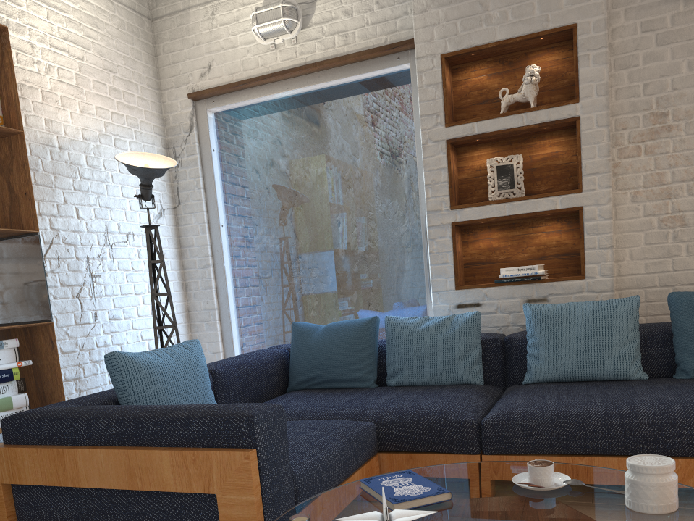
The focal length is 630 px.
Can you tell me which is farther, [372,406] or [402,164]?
[402,164]

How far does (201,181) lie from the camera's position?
14.5ft

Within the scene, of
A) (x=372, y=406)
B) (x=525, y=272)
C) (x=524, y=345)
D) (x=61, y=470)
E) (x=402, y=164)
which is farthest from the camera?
(x=402, y=164)

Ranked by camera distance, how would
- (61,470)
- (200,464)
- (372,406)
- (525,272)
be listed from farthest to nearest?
1. (525,272)
2. (372,406)
3. (61,470)
4. (200,464)

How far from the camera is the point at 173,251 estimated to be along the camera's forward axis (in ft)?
14.5

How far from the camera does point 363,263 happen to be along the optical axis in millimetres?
4089

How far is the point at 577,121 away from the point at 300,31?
177cm

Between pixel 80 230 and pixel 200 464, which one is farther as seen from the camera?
pixel 80 230

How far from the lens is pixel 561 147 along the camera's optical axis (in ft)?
11.7

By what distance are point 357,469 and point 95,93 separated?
110 inches

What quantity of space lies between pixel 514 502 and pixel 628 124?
2.59 meters

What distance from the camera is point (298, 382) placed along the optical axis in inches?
136

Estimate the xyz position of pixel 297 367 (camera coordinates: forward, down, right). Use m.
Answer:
(3.47, 0.59, -0.27)

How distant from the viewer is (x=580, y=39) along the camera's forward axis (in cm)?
339

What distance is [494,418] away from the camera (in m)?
2.48

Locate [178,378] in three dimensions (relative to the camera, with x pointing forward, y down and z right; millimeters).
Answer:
(2438, 459, -664)

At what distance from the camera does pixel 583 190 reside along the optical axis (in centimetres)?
336

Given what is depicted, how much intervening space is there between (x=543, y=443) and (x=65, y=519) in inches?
69.1

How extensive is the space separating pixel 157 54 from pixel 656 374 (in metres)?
3.67

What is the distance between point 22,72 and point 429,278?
242cm

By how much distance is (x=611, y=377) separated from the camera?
112 inches

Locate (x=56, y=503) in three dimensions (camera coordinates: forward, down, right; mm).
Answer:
(1972, 792, -966)

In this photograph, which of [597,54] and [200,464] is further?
[597,54]
